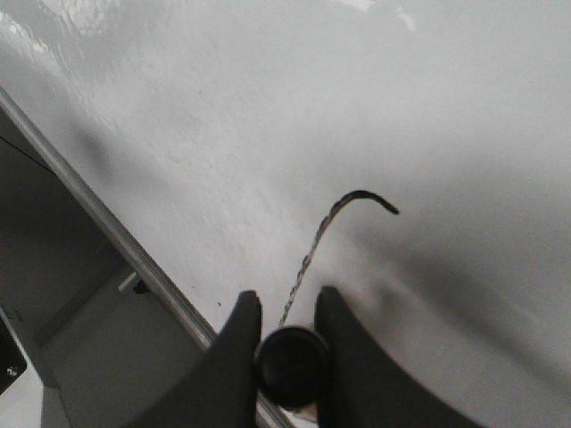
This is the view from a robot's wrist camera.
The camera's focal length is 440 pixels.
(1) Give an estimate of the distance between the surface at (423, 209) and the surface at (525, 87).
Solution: Around 4.7 cm.
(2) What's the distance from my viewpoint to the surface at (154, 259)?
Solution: Roughly 28.9 cm.
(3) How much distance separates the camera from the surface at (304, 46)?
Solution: Somewhere near 16.0 cm.
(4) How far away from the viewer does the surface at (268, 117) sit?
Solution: The surface at (268, 117) sits about 18.2 cm away.
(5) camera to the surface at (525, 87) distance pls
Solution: Depth: 11.5 cm.
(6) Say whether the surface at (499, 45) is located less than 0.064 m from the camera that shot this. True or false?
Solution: False.
